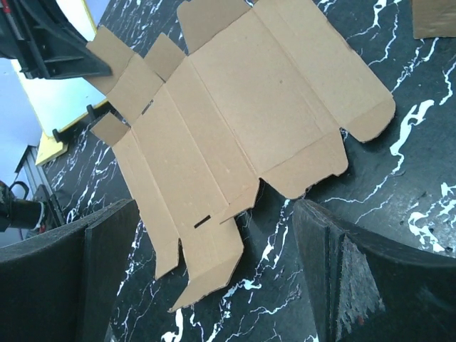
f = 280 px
The separation between the fingertips and the sheet at (242, 107) measures 0.188 m.
